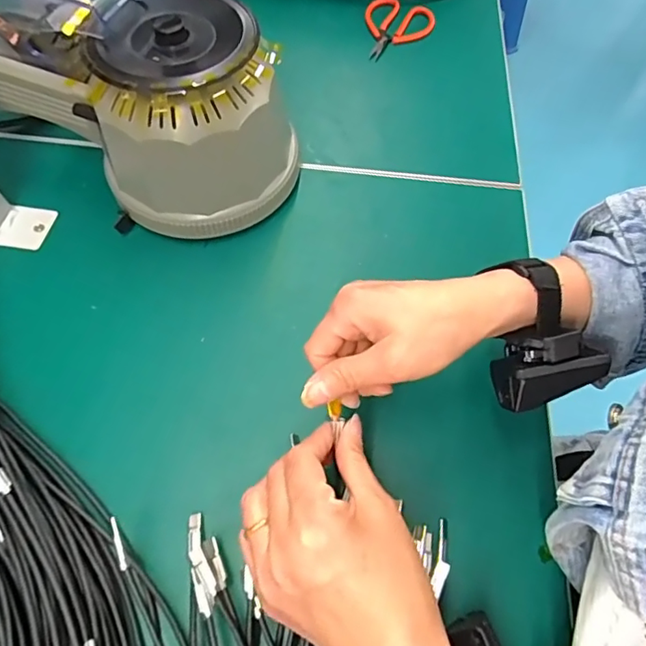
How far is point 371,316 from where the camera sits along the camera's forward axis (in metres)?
0.29

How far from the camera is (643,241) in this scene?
317 millimetres

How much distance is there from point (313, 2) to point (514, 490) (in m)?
0.56

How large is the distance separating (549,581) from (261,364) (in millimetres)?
237

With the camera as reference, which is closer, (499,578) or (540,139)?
(499,578)

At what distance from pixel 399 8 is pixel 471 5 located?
0.12 metres

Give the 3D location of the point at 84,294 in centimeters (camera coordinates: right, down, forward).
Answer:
(-18.5, -2.7, 42.4)

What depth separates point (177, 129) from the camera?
346 mm

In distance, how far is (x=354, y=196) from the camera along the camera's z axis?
465mm

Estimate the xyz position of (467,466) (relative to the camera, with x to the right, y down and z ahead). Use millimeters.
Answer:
(100, 95, 365)

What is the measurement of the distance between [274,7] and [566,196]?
160.2cm

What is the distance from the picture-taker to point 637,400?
0.844 ft

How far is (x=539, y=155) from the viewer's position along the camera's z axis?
70.04 inches

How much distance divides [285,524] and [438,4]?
61.8 cm

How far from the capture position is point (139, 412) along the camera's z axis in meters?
0.39

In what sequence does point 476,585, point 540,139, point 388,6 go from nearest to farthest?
1. point 476,585
2. point 388,6
3. point 540,139

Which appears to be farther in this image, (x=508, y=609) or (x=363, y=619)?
(x=508, y=609)

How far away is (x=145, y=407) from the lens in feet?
1.29

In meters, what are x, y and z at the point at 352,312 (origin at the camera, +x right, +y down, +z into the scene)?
(0.018, -0.008, 0.291)

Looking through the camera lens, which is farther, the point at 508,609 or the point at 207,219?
the point at 207,219

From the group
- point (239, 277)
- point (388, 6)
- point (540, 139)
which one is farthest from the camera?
point (540, 139)

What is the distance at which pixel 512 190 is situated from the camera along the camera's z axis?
0.46 metres

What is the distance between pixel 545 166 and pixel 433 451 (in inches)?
68.42
